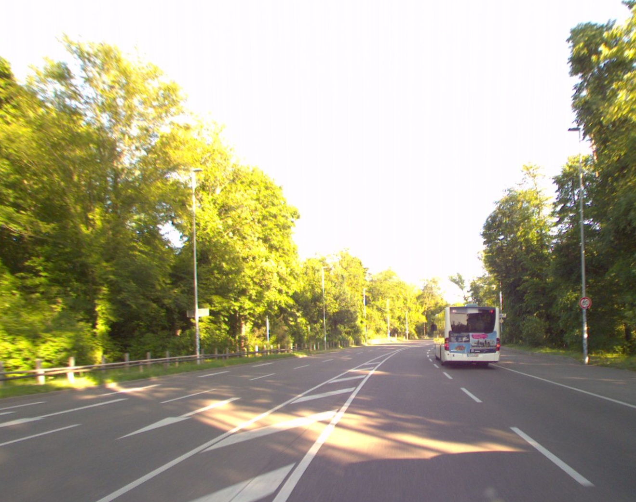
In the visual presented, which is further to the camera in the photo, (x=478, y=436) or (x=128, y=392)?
(x=128, y=392)

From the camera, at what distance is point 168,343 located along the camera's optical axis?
114 ft

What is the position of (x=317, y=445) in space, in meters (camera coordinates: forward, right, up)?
(6.47, 0.00, -2.77)

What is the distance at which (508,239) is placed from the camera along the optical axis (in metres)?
46.2

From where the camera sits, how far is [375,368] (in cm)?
2216

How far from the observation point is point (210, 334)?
111 ft

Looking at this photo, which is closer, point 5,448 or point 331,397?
point 5,448

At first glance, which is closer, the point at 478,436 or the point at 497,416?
the point at 478,436

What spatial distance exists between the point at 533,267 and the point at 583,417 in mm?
35828

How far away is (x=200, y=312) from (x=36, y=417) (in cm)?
2001

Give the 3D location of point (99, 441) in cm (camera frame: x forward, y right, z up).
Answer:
(754, -339, -298)

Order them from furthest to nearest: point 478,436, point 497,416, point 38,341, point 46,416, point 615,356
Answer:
point 615,356
point 38,341
point 46,416
point 497,416
point 478,436

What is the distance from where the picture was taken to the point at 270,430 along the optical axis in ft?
25.5

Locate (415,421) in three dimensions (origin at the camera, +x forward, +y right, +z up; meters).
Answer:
(8.03, 1.79, -3.05)

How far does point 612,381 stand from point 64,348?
22.0m

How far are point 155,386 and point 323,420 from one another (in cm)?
1074

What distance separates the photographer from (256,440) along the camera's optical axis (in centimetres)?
693

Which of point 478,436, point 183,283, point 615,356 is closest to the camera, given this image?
point 478,436

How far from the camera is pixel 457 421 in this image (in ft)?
26.2

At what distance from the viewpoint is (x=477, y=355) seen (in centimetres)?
1925

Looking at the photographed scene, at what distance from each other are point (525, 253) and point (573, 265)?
633 inches

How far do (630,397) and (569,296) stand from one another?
684 inches

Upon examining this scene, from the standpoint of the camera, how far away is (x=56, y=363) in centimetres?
2209
